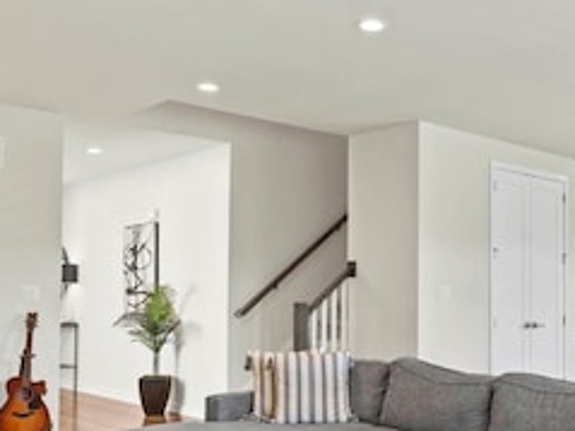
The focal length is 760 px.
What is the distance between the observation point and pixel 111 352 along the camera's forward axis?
870 centimetres

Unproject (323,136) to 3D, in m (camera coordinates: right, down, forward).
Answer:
(0.41, -0.78, 7.91)

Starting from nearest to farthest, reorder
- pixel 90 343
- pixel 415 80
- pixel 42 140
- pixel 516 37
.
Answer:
pixel 516 37 < pixel 415 80 < pixel 42 140 < pixel 90 343

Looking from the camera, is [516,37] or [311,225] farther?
[311,225]

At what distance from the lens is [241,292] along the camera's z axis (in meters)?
7.20

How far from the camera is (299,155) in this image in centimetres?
772

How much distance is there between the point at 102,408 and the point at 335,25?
5.28 metres

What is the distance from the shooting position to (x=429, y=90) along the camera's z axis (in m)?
5.08

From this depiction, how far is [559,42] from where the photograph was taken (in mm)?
4056

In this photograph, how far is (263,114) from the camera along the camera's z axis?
5976 mm

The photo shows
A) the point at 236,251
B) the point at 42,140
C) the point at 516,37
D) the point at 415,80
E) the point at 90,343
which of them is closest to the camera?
the point at 516,37

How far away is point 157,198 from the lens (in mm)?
8259

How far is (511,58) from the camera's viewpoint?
436 cm

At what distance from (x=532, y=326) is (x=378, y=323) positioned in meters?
1.65

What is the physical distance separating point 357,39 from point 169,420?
4414mm

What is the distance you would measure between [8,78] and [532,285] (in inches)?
176

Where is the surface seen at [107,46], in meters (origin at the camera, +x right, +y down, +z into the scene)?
(-0.94, -0.89, 4.54)

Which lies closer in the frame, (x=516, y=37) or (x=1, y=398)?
(x=516, y=37)

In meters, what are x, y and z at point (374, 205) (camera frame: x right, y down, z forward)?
(0.73, -0.07, 6.26)

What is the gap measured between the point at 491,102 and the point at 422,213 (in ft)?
3.38

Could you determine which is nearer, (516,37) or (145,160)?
(516,37)

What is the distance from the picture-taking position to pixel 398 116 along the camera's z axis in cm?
585

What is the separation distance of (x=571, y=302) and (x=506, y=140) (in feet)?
5.88
